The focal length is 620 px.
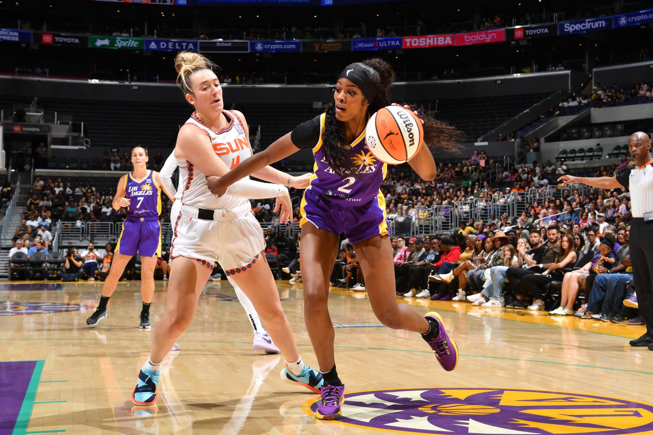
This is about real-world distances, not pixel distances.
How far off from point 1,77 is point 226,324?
1127 inches

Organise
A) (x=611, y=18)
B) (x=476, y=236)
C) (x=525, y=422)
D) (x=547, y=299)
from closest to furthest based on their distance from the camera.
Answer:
(x=525, y=422) → (x=547, y=299) → (x=476, y=236) → (x=611, y=18)

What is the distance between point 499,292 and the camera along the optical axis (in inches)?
425

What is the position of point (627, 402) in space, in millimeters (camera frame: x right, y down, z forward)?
(1822, 1120, 3752)

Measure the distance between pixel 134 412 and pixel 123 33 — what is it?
108 ft

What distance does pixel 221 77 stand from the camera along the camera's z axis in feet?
113

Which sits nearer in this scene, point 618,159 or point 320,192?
point 320,192

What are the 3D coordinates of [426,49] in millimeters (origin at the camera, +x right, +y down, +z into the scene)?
(5690, -9548, 35156)

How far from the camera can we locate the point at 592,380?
4.45 meters

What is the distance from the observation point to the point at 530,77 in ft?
102

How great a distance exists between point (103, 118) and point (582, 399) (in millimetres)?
31698

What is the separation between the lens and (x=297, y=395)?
4047mm

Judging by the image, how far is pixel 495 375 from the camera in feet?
15.1

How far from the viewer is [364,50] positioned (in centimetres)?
3297

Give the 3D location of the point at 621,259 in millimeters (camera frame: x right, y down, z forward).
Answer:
(4071, 577, 8570)

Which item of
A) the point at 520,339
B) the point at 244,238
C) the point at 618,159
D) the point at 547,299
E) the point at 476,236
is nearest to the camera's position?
the point at 244,238

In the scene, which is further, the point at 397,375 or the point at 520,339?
the point at 520,339

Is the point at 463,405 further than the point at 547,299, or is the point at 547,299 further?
the point at 547,299

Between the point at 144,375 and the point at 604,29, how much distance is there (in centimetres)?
3008

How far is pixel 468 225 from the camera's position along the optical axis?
16.2 m

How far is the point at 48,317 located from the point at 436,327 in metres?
6.59

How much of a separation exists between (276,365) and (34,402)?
1.90 metres

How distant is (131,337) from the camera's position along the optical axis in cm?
675
